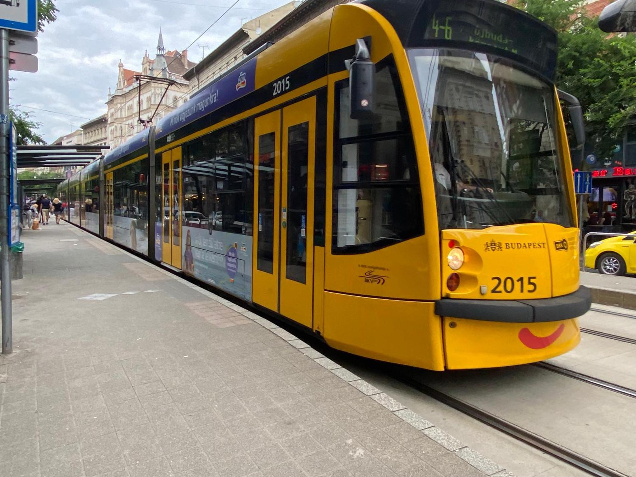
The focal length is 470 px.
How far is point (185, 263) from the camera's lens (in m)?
9.05

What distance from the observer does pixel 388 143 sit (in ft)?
13.1

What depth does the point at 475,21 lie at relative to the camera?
4.03 m

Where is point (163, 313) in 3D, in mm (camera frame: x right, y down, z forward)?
(-2048, 991, 6305)

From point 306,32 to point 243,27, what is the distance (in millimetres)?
37175

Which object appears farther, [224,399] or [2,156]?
[2,156]

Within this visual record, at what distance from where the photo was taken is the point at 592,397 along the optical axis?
13.8 feet

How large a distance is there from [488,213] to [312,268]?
175cm

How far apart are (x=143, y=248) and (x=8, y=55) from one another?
28.6ft

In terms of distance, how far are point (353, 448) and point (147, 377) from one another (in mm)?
2025

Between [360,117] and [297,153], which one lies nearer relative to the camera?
[360,117]

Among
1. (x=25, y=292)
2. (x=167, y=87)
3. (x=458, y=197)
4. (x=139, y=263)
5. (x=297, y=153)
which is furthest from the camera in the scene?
(x=167, y=87)

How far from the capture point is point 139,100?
82.8 ft

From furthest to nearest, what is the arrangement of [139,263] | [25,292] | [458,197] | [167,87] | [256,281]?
[167,87]
[139,263]
[25,292]
[256,281]
[458,197]

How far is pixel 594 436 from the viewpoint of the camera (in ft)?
11.5

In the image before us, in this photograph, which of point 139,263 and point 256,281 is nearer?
point 256,281

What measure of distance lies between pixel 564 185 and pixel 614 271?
8.19m

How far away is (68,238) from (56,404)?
715 inches

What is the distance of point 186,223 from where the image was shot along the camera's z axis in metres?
8.86

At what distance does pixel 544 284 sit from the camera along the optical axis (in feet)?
12.9

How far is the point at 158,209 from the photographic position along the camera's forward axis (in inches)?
425

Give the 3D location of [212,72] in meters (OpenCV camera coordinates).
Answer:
(-10.03, -15.81, 45.12)

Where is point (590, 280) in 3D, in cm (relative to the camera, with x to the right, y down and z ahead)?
(564, 88, 981)
